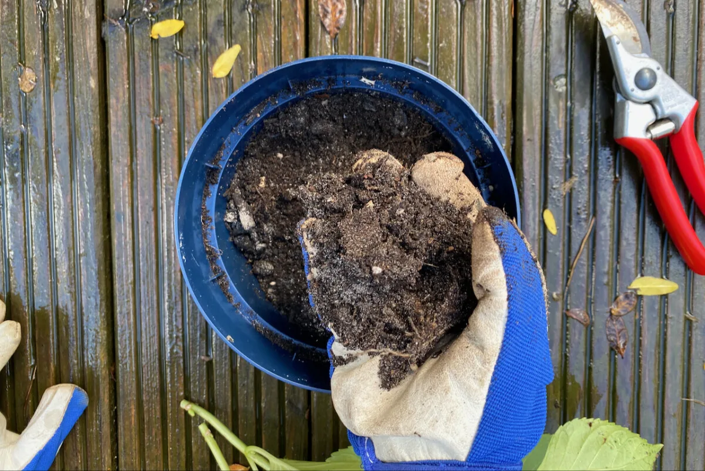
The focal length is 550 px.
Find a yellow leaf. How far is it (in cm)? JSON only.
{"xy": [653, 286], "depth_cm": 37.2}
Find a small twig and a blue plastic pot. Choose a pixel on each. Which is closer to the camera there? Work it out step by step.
Small twig: pixel (578, 256), depth ≈ 37.2 cm
Blue plastic pot: pixel (217, 174), depth ≈ 32.9 cm
Depths: 32.9 < 37.2
Answer: blue plastic pot
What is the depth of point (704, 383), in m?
0.378
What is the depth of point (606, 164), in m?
0.368
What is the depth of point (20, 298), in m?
0.396
